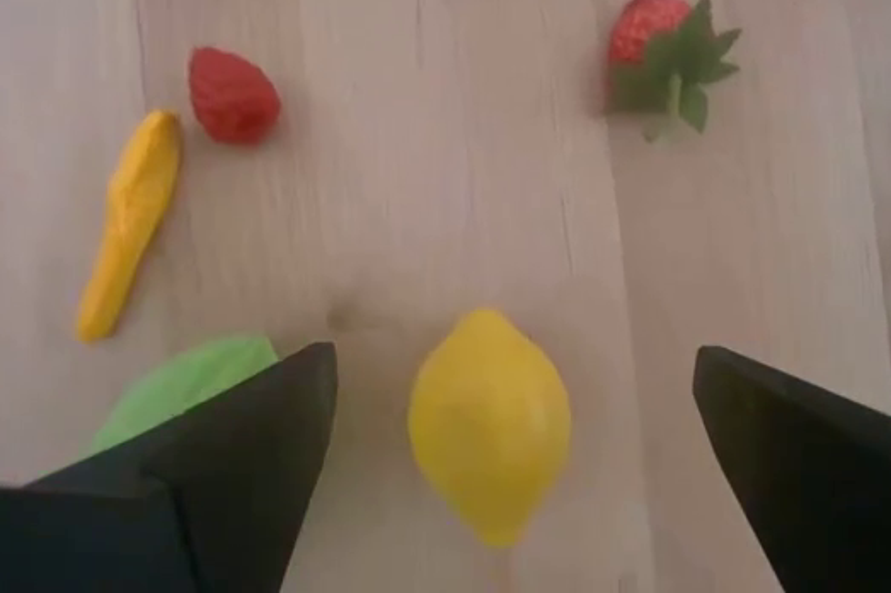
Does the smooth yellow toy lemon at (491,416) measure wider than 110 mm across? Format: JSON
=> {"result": false}
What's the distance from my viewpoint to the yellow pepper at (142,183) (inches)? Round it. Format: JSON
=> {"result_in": 6}
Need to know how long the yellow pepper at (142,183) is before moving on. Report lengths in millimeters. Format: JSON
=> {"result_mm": 67}
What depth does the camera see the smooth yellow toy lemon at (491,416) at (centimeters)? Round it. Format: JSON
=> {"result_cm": 13}
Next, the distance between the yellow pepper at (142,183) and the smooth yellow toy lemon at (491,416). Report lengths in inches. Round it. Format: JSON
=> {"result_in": 4}
